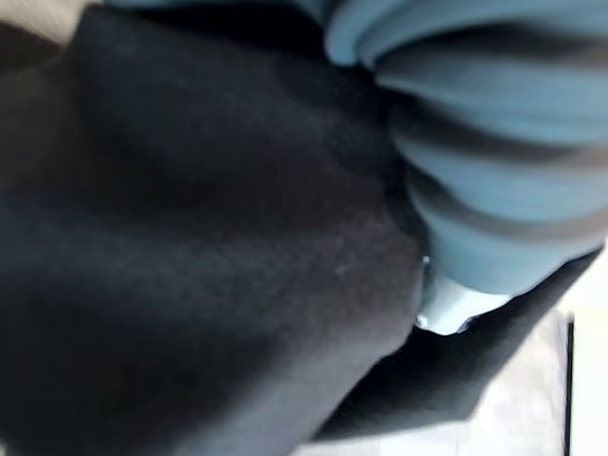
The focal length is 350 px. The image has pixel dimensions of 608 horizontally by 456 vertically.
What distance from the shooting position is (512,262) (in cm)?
6.7

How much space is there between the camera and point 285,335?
7.0 cm

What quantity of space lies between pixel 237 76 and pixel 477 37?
0.05 metres

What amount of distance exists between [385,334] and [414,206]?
0.100 ft

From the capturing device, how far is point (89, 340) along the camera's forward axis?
0.241 ft

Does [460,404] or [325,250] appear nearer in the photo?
[325,250]

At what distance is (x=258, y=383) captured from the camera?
0.07 metres

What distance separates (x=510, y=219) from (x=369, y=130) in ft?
0.11

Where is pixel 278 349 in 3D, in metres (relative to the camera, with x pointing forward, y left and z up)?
(0.070, 0.005, -0.024)

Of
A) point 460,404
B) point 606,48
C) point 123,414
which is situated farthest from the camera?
point 460,404

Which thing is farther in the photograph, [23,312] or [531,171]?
[23,312]

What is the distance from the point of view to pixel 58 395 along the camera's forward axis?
69mm

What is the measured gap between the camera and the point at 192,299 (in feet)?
0.24

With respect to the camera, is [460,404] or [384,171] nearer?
[384,171]

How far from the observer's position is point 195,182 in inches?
3.09

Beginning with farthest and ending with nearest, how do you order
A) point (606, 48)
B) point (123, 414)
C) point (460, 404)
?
point (460, 404) → point (123, 414) → point (606, 48)

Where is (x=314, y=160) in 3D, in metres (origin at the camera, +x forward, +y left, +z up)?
(0.078, -0.002, 0.015)

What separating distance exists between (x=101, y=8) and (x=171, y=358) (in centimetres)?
7.4

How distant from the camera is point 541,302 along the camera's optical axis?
0.10 m

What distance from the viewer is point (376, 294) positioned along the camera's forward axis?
0.08 m

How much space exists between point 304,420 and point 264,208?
4.9cm

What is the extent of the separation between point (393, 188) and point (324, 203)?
1.7cm

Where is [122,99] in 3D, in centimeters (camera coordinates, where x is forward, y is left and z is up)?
(8.0, 3.9, 2.8)
